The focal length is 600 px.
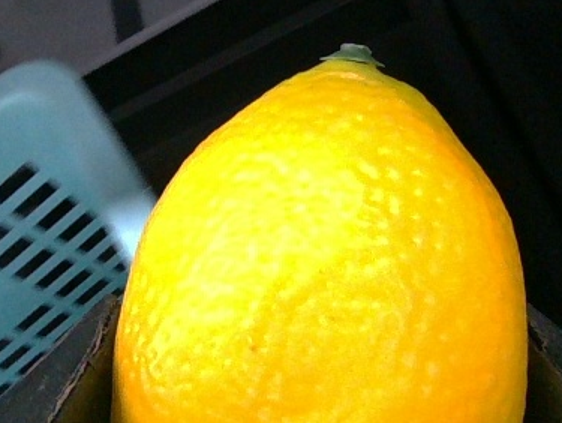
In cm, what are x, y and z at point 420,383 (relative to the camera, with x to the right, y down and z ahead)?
(1.5, 1.9, 6.7)

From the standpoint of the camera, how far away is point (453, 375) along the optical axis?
0.068 meters

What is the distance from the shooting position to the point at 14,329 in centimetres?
31.5

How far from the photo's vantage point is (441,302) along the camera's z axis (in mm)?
69

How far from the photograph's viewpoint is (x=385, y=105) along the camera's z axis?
7.9 centimetres

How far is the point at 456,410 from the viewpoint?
68 mm

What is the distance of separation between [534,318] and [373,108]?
0.038 metres

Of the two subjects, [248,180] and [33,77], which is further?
[33,77]

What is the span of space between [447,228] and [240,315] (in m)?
0.026

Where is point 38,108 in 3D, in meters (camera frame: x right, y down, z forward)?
(-0.099, -0.042, 0.238)

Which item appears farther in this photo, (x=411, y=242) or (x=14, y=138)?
(x=14, y=138)

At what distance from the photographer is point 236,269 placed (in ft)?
0.229

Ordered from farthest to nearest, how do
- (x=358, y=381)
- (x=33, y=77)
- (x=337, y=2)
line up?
(x=337, y=2), (x=33, y=77), (x=358, y=381)

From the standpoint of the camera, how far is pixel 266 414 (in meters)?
0.067

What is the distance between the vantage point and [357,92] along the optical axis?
80 mm

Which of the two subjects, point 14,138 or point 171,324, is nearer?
point 171,324

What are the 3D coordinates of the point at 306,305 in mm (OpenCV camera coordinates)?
(3, 10, 68)

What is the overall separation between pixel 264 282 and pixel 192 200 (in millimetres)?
16

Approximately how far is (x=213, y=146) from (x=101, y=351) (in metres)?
0.031

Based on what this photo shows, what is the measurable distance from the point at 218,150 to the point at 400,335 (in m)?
0.034

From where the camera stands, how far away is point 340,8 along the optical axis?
24.84 inches

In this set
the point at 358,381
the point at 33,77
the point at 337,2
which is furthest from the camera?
the point at 337,2

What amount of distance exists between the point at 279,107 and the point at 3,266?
0.820 ft
